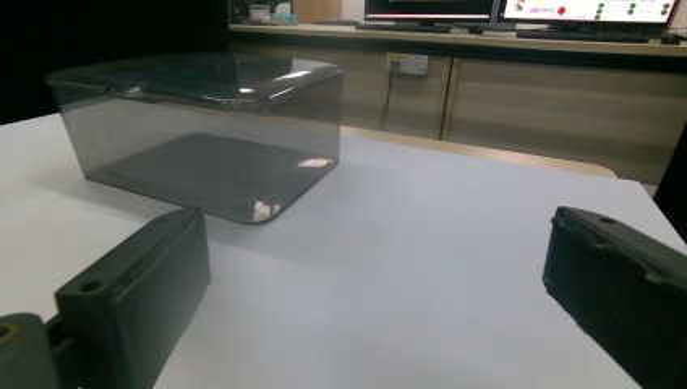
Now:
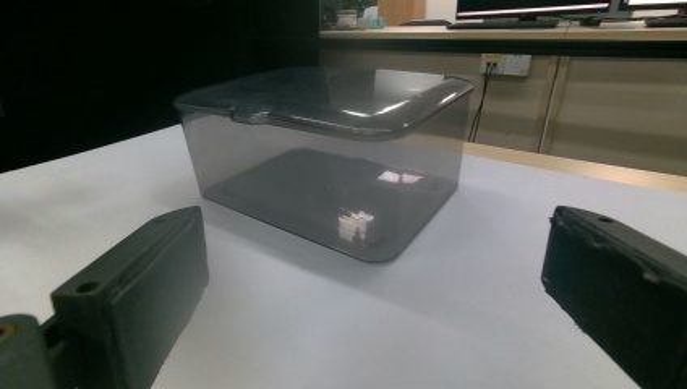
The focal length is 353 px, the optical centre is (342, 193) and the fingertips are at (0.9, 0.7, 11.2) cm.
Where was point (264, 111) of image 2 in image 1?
[139, 87]
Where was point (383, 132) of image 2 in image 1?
[249, 102]
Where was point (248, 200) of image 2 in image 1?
[134, 177]
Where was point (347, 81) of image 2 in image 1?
[229, 63]
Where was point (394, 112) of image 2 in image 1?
[263, 87]
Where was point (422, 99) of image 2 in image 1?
[291, 77]
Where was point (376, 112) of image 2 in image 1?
[246, 86]
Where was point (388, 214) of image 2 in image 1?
[265, 182]
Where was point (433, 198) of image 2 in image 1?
[312, 170]
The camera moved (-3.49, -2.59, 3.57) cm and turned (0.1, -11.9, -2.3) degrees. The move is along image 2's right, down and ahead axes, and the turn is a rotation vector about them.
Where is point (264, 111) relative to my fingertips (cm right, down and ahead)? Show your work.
Same point in image 1: (139, 87)
Lens distortion: small
With the camera's turn undone = (139, 87) rotated by (-0.1, 11.9, 2.3) degrees = (231, 91)
Shift in x = 231 - 264 = -33 px
Pixels from centre = 231 - 342 = -111 px
Depth = (focal length * move right - pixels from centre * move ahead) / shift = (353 * (-3.49) - (-111) * 3.57) / (-33) = (-1231.97 - (-396.27)) / (-33) = -835.7 / (-33) = 25.3 cm
Right of the camera = (x - centre x) * depth / focal length = (264 - 342) * 25.3 / 353 = -5.6 cm
Down from the camera = (y - centre y) * depth / focal length = (111 - 193) * 25.3 / 353 = -5.9 cm
Offset = (right, down, depth) - fingertips = (-5.6, -5.9, 25.3) - (0.9, 0.7, 11.2) = (-6.5, -6.6, 14.1) cm
Between the fingers? no
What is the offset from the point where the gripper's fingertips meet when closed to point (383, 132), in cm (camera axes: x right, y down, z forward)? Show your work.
Same point in image 1: (249, 102)
Lens distortion: small
With the camera's turn undone = (249, 102) rotated by (-0.1, 11.9, 2.3) degrees = (328, 103)
Shift in x = 328 - 383 = -55 px
Pixels from centre = 328 - 342 = -14 px
Depth = (focal length * move right - pixels from centre * move ahead) / shift = (353 * (-3.49) - (-14) * 3.57) / (-55) = (-1231.97 - (-49.98)) / (-55) = -1181.99 / (-55) = 21.5 cm
Right of the camera = (x - centre x) * depth / focal length = (383 - 342) * 21.5 / 353 = 2.5 cm
Down from the camera = (y - centre y) * depth / focal length = (132 - 193) * 21.5 / 353 = -3.7 cm
Offset = (right, down, depth) - fingertips = (2.5, -3.7, 21.5) - (0.9, 0.7, 11.2) = (1.6, -4.4, 10.3) cm
Between the fingers? no
